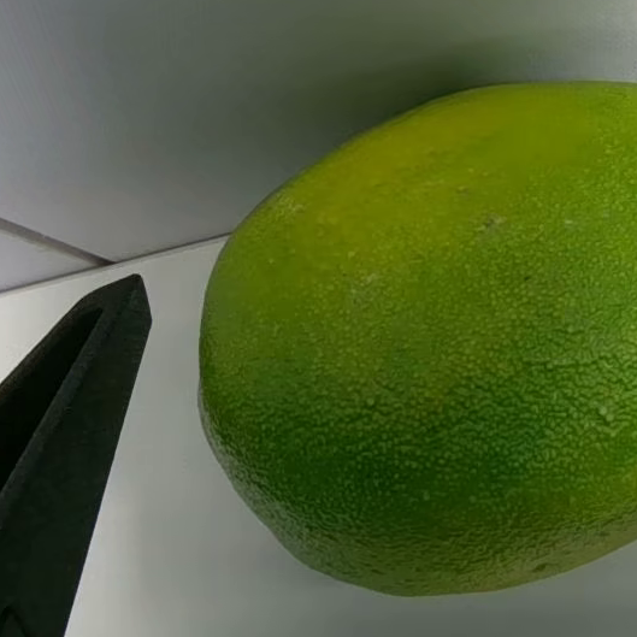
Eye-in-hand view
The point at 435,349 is 7.4 cm above the shelf.
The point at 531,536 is 6.4 cm above the shelf.
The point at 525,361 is 7.3 cm above the shelf.
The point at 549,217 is 7.2 cm above the shelf.
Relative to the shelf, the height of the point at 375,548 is 6.5 cm.
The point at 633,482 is 6.5 cm above the shelf.
